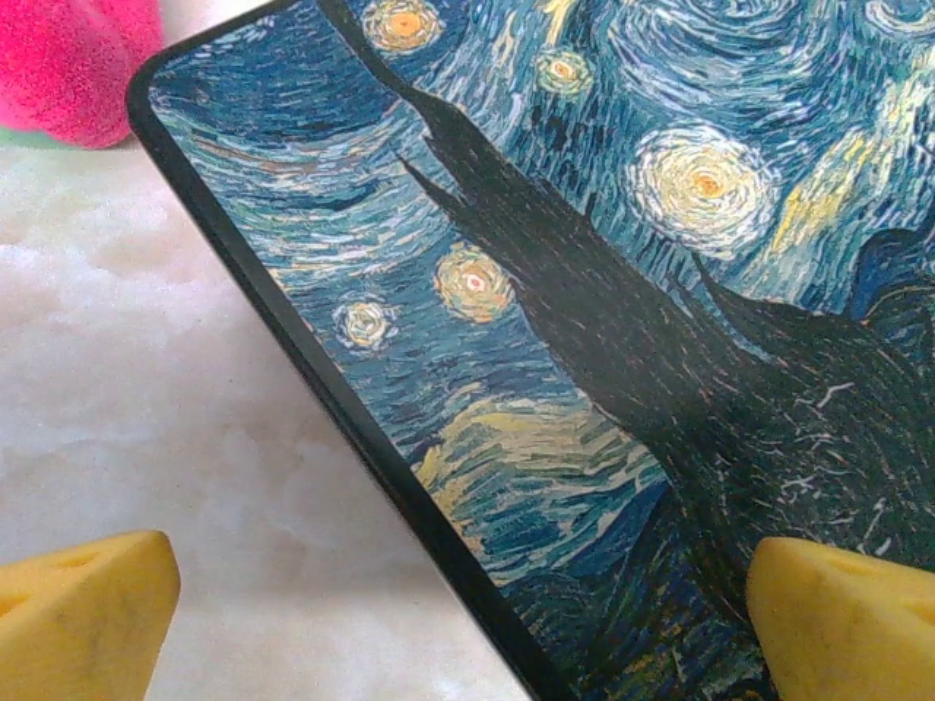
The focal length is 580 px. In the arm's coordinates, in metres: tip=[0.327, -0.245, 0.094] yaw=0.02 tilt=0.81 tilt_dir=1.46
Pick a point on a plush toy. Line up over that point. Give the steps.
Plush toy: at (73, 54)
Where the gripper would land: (462, 565)
Offset right in the picture ≈ -0.098 m
Offset up in the picture ≈ 0.121 m
Picture right, in the arm's axes = (cos(yaw), sin(yaw)) = (cos(0.02), sin(0.02)) = (1.000, 0.020)
Picture up, in the arm's axes = (-sin(yaw), cos(yaw)) = (-0.020, 1.000)
Move = offset right × picture right + offset up × picture up = -0.098 × (1.000, 0.020) + 0.121 × (-0.020, 1.000) = (-0.100, 0.119) m
New position = tip + move = (0.327, -0.245) + (-0.100, 0.119) = (0.227, -0.126) m
Distance to move = √((-0.100)² + 0.119²) = 0.155 m
Lined up already (within 0.02 m)? 0.155 ≥ 0.02, so no
